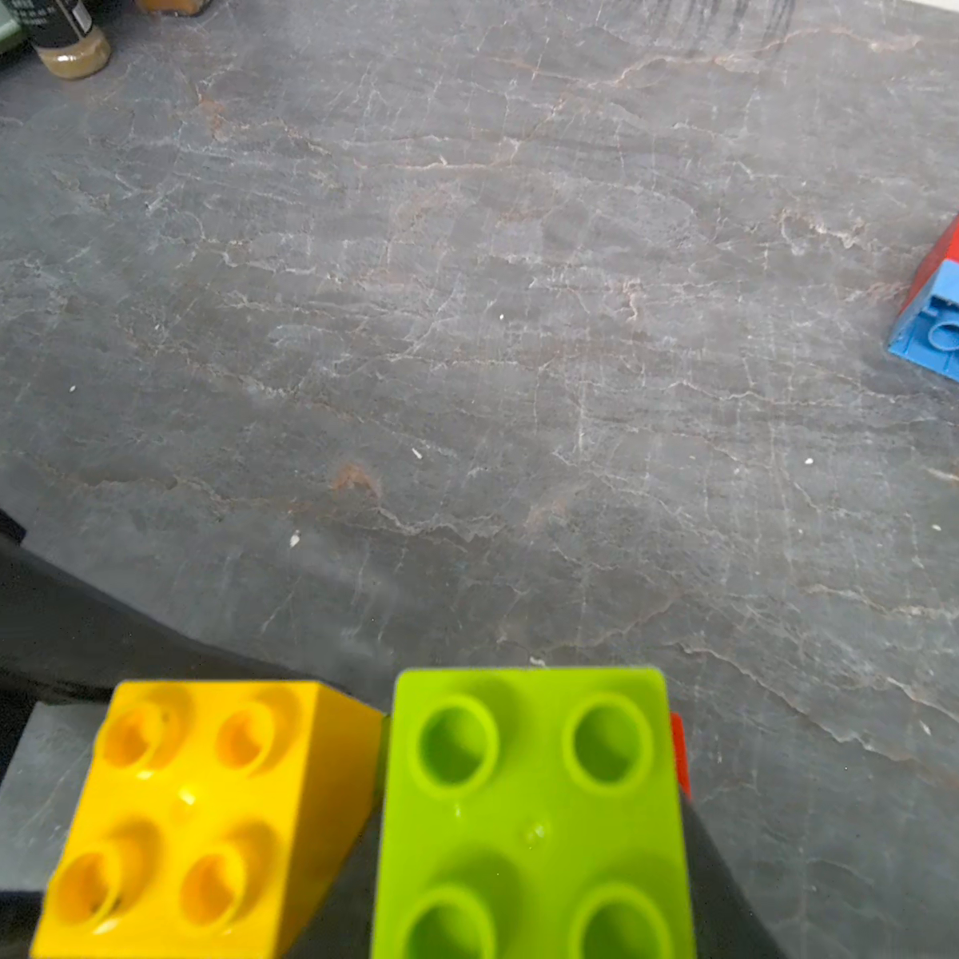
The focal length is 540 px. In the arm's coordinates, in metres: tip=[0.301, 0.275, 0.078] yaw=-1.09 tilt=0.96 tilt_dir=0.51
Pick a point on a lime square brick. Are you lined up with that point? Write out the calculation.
Lime square brick: at (531, 853)
Going straight down, the gripper lands at: (532, 783)
Gap right in the picture ≈ 0.001 m
Gap up in the picture ≈ -0.006 m
Picture right, in the arm's axes = (cos(yaw), sin(yaw)) = (cos(-1.09), sin(-1.09)) = (0.462, -0.887)
Picture up, in the arm's axes = (-sin(yaw), cos(yaw)) = (0.887, 0.462)
Move = gap right × picture right + gap up × picture up = 0.001 × (0.462, -0.887) + (-0.006) × (0.887, 0.462) = (-0.005, -0.004) m
New position = tip + move = (0.301, 0.275) + (-0.005, -0.004) = (0.296, 0.271) m
Length of the move = √((-0.005)² + (-0.004)²) = 0.006 m
Lined up (within 0.02 m)? 0.006 < 0.02, so yes
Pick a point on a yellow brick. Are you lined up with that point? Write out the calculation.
Yellow brick: at (227, 797)
Going straight down, the gripper lands at: (532, 783)
Gap right in the picture ≈ -0.041 m
Gap up in the picture ≈ -0.002 m
Picture right, in the arm's axes = (cos(yaw), sin(yaw)) = (cos(-1.09), sin(-1.09)) = (0.462, -0.887)
Picture up, in the arm's axes = (-sin(yaw), cos(yaw)) = (0.887, 0.462)
Move = gap right × picture right + gap up × picture up = -0.041 × (0.462, -0.887) + (-0.002) × (0.887, 0.462) = (-0.021, 0.035) m
New position = tip + move = (0.301, 0.275) + (-0.021, 0.035) = (0.280, 0.310) m
Length of the move = √((-0.021)² + 0.035²) = 0.041 m
Lined up (within 0.02 m)? 0.041 ≥ 0.02, so no
